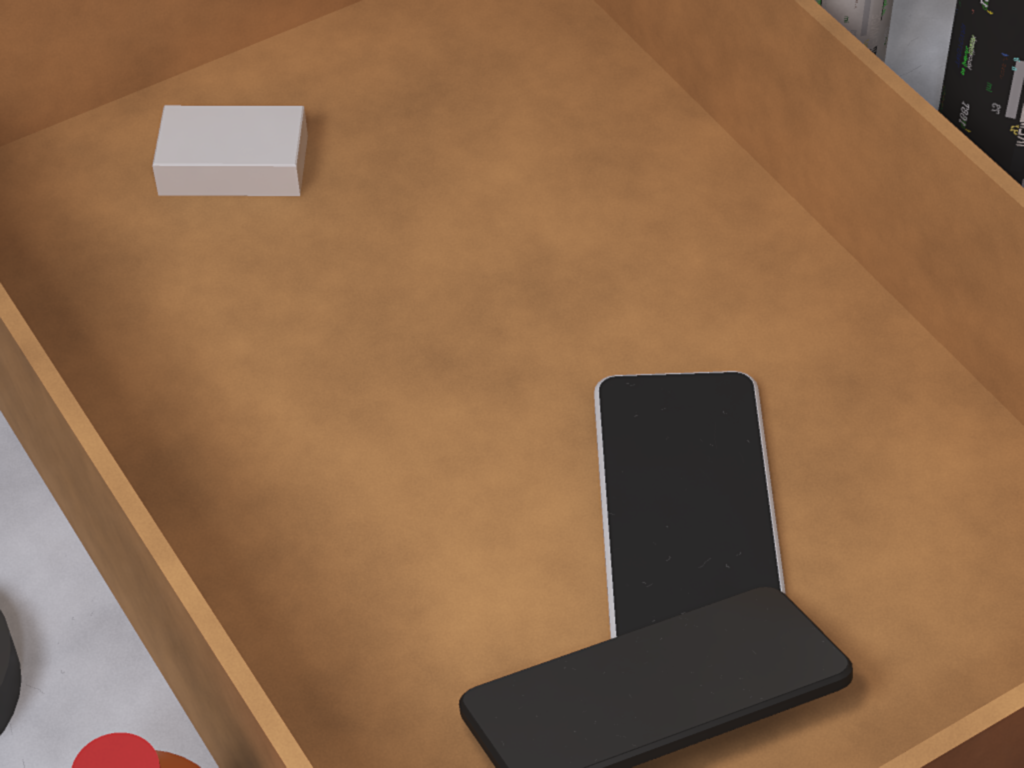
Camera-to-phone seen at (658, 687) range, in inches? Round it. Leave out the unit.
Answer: 35
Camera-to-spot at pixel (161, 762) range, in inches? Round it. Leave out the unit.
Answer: 30
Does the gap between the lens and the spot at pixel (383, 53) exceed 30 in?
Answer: Yes.
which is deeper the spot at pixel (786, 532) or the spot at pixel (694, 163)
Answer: spot at pixel (694, 163)
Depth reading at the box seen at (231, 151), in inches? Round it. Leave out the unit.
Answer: 44
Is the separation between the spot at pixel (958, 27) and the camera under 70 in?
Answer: Yes.
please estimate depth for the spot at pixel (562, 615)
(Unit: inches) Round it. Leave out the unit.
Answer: 37
